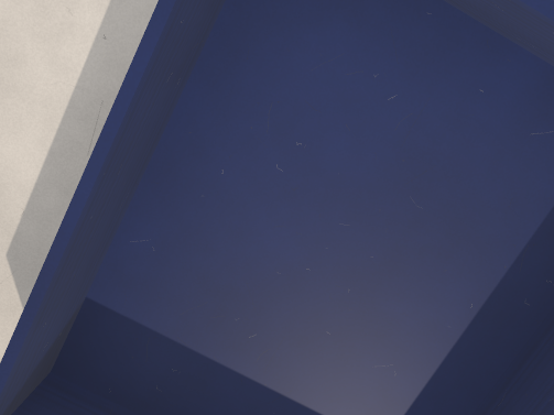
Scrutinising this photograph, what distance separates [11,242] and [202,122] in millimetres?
96

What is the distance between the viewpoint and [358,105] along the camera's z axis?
0.576ft

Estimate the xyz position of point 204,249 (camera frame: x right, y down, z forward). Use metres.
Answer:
(-0.028, 0.016, 0.199)

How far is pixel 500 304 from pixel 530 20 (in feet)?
0.366

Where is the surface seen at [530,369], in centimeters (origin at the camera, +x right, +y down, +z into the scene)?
(9.8, 6.2, 18.5)

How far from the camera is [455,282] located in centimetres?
19.1

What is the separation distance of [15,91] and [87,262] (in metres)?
0.071

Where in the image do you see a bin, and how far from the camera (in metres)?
[375, 211], 0.186 metres

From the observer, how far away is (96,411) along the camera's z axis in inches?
8.54

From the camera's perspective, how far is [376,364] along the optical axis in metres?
0.205

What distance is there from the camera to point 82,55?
0.608 feet

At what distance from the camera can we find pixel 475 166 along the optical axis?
0.581 ft

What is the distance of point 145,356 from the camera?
0.216m

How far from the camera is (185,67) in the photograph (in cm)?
16.9
